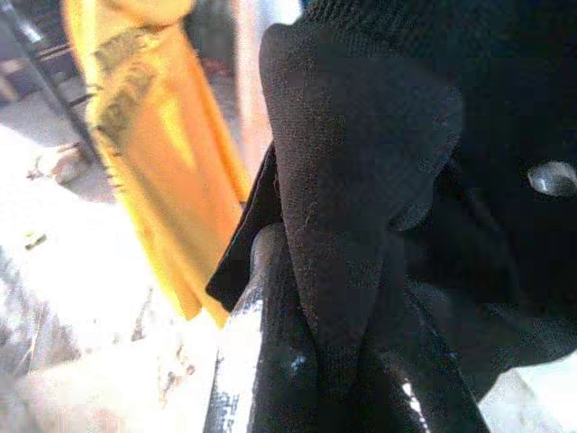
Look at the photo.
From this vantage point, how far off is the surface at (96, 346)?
32.2 in
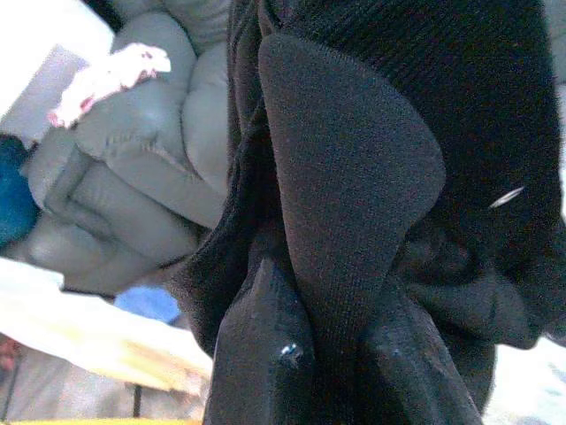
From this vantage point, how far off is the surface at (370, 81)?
2.5 in
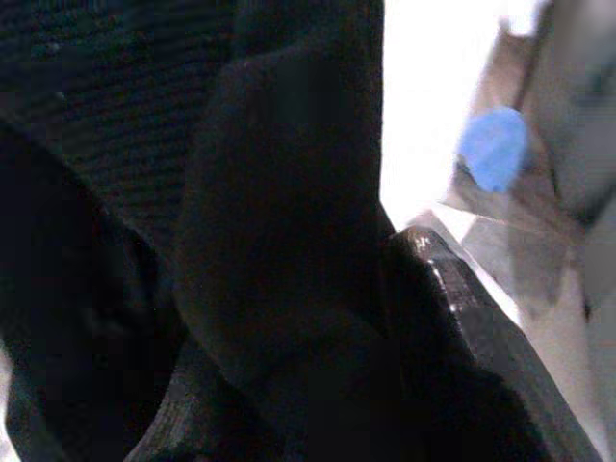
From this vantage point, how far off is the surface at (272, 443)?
2.2 in
